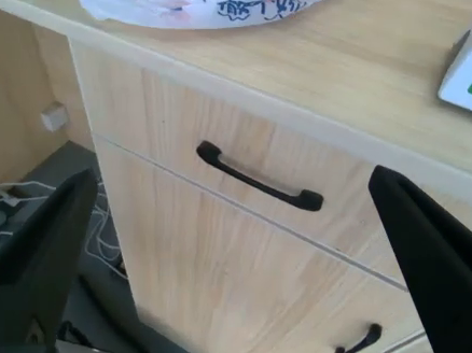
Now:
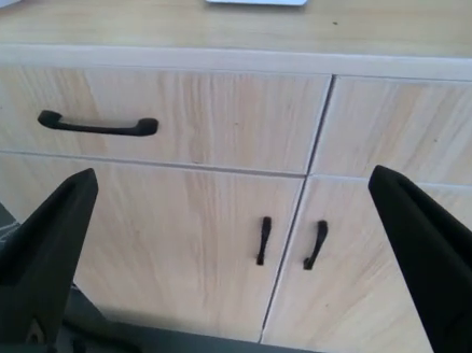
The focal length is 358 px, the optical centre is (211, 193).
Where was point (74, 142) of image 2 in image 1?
[217, 179]
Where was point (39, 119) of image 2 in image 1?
[197, 149]
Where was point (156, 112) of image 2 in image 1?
[329, 191]
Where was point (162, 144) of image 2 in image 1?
[311, 219]
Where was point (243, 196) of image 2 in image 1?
[366, 297]
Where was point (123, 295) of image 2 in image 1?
[168, 309]
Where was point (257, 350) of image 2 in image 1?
out of view
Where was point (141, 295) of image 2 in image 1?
[187, 318]
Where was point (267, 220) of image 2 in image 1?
[377, 328]
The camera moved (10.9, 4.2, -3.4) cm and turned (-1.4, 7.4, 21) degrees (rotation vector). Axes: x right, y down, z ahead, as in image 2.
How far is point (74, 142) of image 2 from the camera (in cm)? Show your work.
Same point in image 1: (217, 179)
Lens distortion: small
Without the rotation = (217, 179) rotated by (1.4, -7.4, -21) degrees = (165, 177)
Shift in x = 165 - 74 = 91 px
Pixels from centre = 165 - 211 = -46 px
Depth = (focal length * move right - pixels from centre * move ahead) / shift = (358 * 10.9 - (-46) * (-3.4)) / 91 = (3902.2 - 156.4) / 91 = 3745.8 / 91 = 41.2 cm
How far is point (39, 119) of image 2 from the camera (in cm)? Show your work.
Same point in image 1: (197, 149)
Lens distortion: small
Without the rotation = (197, 149) rotated by (1.4, -7.4, -21) degrees = (134, 156)
Shift in x = 134 - 39 = 95 px
Pixels from centre = 134 - 211 = -77 px
Depth = (focal length * move right - pixels from centre * move ahead) / shift = (358 * 10.9 - (-77) * (-3.4)) / 95 = (3902.2 - 261.8) / 95 = 3640.4 / 95 = 38.3 cm
